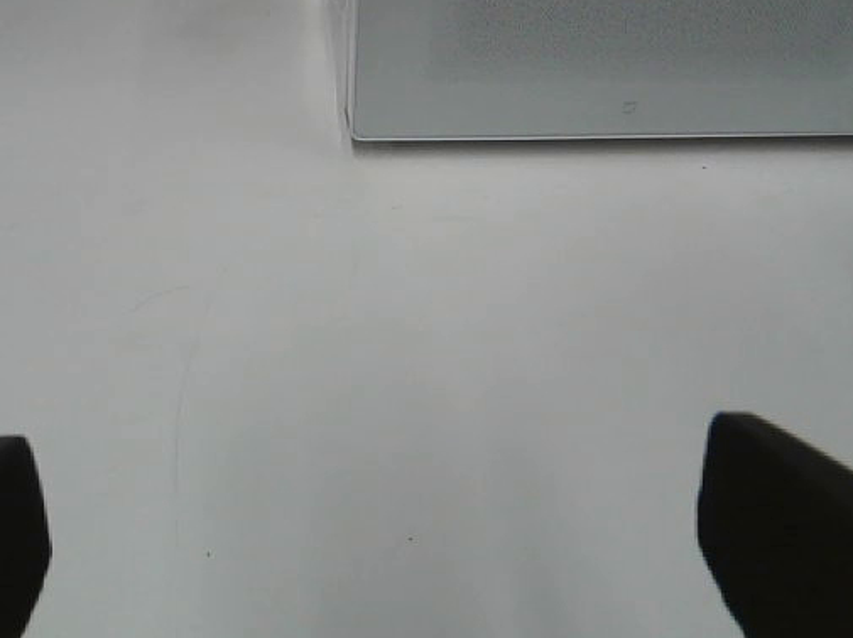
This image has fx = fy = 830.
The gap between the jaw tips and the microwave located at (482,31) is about 40.2cm.
